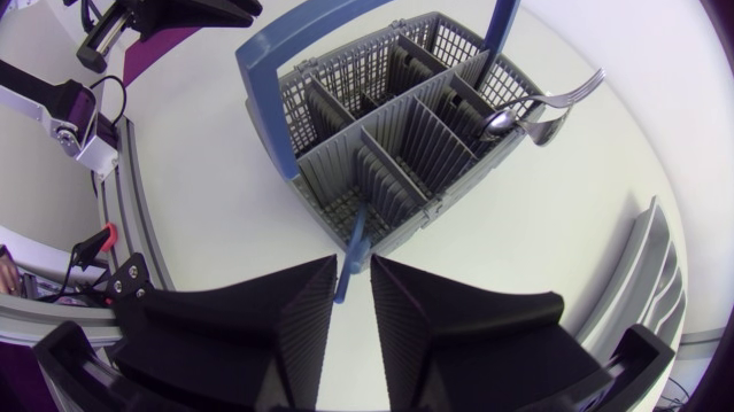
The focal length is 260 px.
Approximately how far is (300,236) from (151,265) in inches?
7.38

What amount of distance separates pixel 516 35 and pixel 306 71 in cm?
46.7

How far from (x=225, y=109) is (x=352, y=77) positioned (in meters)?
0.207

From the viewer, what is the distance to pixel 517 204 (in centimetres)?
27.8

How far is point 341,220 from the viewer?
0.264m

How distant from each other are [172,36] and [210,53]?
21.1 cm

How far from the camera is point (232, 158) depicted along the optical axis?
0.291 meters

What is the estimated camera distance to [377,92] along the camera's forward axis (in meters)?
0.270

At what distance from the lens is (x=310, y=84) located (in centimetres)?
19.8

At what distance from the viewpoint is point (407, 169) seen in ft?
0.887

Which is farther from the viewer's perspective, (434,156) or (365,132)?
(434,156)

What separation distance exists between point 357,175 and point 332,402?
9.27 inches

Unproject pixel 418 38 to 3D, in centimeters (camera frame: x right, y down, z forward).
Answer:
(5.7, -17.6, 23.2)

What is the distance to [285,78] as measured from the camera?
0.594 feet

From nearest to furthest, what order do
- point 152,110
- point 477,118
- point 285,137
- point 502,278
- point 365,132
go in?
1. point 285,137
2. point 365,132
3. point 477,118
4. point 502,278
5. point 152,110

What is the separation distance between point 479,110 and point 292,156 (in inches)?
6.24

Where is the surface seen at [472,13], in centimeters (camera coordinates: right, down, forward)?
(22.3, -39.0, 39.4)

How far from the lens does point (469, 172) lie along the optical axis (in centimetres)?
15.8

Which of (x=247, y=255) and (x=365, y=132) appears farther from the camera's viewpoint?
(x=247, y=255)

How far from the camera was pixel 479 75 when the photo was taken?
223 mm

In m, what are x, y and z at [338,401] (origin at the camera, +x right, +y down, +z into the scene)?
(-0.027, 0.204, 0.215)

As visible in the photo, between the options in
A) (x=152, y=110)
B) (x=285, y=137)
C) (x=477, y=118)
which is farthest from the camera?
(x=152, y=110)

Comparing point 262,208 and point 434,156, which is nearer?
point 434,156
